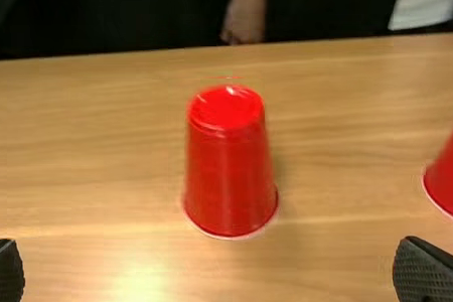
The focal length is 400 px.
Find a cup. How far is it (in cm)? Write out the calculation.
Location: (231, 194)
Endpoints: (231, 86), (231, 238)
Size in the image = 238 − 86 = 152 px
Real size ≈ 13.5 cm
Depth = focal length × real size ÷ size in the image = 400 × 13.5 ÷ 152 = 35.5 cm
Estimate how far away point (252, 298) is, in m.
0.308
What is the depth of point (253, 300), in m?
0.306
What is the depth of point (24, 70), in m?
0.619
